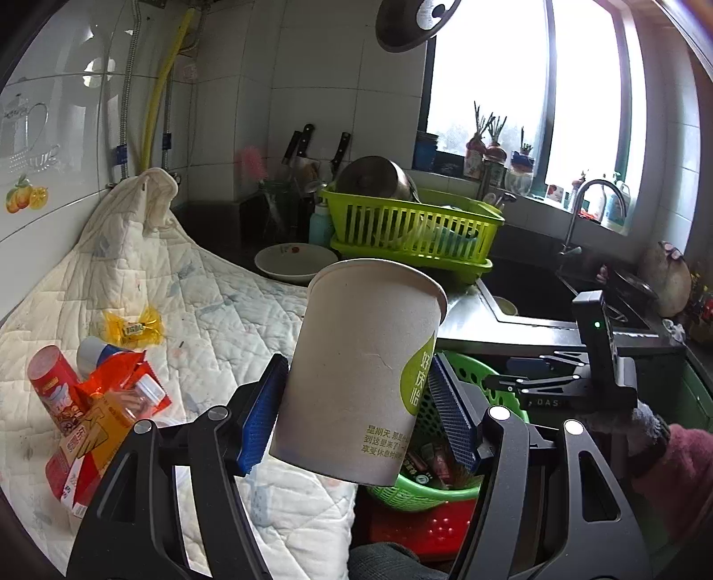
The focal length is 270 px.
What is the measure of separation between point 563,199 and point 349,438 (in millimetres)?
1116

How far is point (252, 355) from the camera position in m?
0.353

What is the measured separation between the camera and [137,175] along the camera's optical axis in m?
0.414

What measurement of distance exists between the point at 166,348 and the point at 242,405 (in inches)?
14.11

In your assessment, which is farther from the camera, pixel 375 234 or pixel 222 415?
pixel 375 234

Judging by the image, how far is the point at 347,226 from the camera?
23.39 inches

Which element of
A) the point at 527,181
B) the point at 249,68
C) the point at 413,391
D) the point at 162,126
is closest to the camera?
the point at 413,391

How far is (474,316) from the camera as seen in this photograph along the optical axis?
523 mm

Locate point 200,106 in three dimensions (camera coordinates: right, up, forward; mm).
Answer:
(-425, 486, 525)

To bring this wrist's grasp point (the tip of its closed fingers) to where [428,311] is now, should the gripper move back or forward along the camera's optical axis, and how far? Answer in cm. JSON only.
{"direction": "back", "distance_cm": 2.4}

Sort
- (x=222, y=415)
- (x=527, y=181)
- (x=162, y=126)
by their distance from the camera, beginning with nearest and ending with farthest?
(x=222, y=415)
(x=162, y=126)
(x=527, y=181)

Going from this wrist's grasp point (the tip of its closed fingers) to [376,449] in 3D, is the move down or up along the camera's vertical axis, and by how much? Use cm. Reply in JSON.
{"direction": "down", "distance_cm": 1.8}

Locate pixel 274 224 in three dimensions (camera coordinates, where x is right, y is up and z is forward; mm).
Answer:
(-240, 183, 744)

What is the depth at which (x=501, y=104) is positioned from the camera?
73.8 cm

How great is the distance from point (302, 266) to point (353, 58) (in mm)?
678

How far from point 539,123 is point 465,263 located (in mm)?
748

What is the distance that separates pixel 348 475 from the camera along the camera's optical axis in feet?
0.238

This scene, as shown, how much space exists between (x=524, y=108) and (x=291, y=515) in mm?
1248

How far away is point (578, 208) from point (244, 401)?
1.124m

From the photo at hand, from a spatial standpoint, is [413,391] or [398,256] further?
[398,256]

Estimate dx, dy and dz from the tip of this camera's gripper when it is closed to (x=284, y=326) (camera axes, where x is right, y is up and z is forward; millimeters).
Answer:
(-116, -24, 286)

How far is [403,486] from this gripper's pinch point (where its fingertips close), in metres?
0.229

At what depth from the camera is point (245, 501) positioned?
181 millimetres

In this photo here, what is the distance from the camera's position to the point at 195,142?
0.579m

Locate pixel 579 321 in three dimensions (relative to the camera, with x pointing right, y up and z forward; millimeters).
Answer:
(194, -29, 184)

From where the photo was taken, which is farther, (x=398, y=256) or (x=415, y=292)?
(x=398, y=256)

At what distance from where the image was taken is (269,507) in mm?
180
